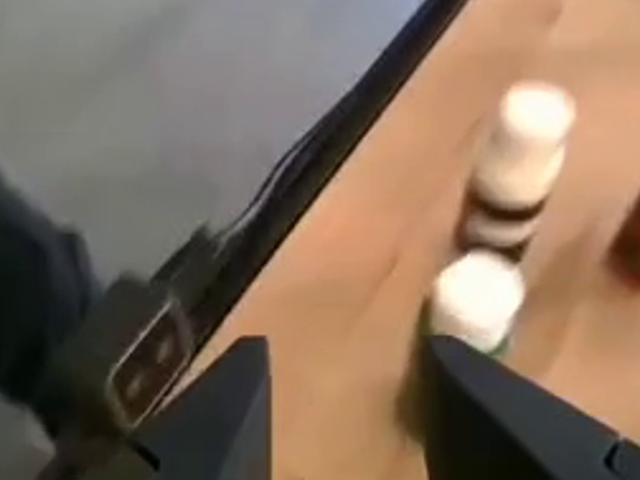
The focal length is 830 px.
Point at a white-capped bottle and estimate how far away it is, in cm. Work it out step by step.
Location: (521, 156)
Edges: (477, 154), (552, 186)
Span in the image = sqrt((552 - 477)^2 + (186 - 154)^2) = 82 px
Real span: about 3.2 cm
Depth = focal length * real span / span in the image = 830 * 3.2 / 82 = 32.4 cm
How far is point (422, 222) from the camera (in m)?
0.40
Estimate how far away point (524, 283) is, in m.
0.38
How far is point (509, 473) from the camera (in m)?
0.07
